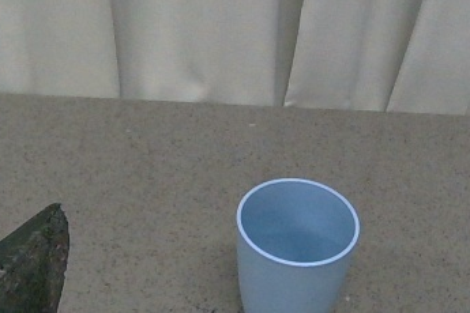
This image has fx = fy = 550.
Prompt: Hey, is the blue cup within 500 millimeters of your fingertips right now? Reply YES or NO.
Response: YES.

